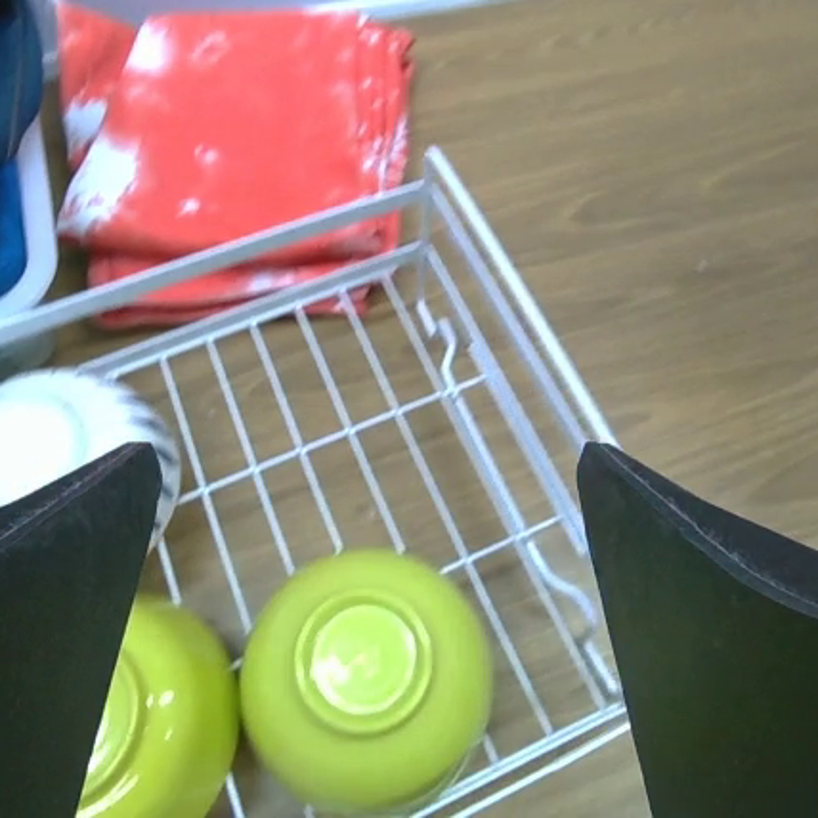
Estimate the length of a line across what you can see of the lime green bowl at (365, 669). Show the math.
True size ≈ 10.1 cm
Edges: (239, 682), (492, 682)
Size in pixels = 492 − 239 = 253 px
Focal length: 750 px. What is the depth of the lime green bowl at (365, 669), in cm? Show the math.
Distance from the camera = focal length × true size / size in pixels = 750 × 10.1 / 253 = 29.9 cm
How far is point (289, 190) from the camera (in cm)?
47.6
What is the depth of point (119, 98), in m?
0.494
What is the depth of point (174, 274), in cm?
36.3
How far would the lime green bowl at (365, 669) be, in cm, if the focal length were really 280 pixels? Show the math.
Distance from the camera = focal length × true size / size in pixels = 280 × 10.1 / 253 = 11.2 cm
